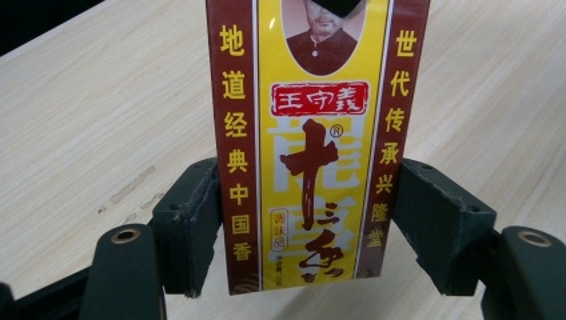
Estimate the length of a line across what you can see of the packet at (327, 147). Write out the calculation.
True size ~ 5.3 cm
Opposite edges: (218, 147), (402, 147)
Size in the image = 402 - 218 = 184 px
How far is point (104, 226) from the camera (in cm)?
20.5
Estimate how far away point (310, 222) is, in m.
0.09
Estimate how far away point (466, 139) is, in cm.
19.7
